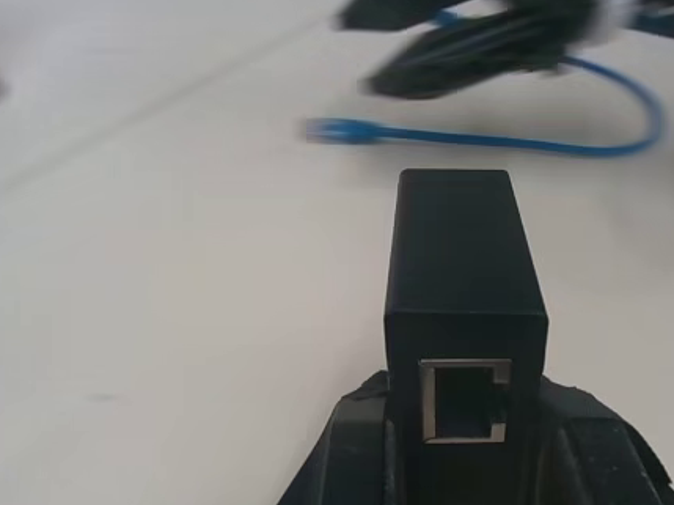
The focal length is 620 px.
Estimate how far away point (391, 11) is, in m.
0.258
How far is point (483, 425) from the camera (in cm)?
8.0
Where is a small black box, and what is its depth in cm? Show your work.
Pixel: (464, 301)
Edges: (391, 381), (539, 381)
Span in pixels = 539 - 391 = 148 px
Actual span: about 1.8 cm
Depth = focal length * actual span / span in pixels = 620 * 1.8 / 148 = 7.5 cm
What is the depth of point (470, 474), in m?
0.084
